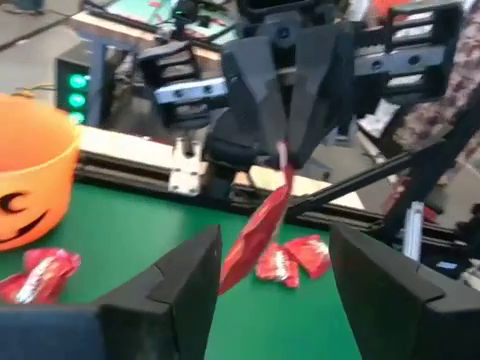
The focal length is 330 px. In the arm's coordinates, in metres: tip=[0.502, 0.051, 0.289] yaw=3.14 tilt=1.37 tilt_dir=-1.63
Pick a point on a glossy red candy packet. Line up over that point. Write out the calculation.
Glossy red candy packet: pixel (278, 269)
Spot straight below the gripper: below the image
Error right in the image ≈ 0.111 m
Error up in the image ≈ 0.265 m
Image right, in the arm's axes = (cos(yaw), sin(yaw)) = (cos(3.14), sin(3.14)) = (-1.000, 0.002)
Image up, in the arm's axes = (-sin(yaw), cos(yaw)) = (-0.002, -1.000)
Move = error right × image right + error up × image up = 0.111 × (-1.000, 0.002) + 0.265 × (-0.002, -1.000) = (-0.112, -0.265) m
New position = tip + move = (0.502, 0.051) + (-0.112, -0.265) = (0.390, -0.214) m
Distance to move = √((-0.112)² + (-0.265)²) = 0.288 m
Lined up before moving (within 0.02 m)? 0.288 ≥ 0.02, so no
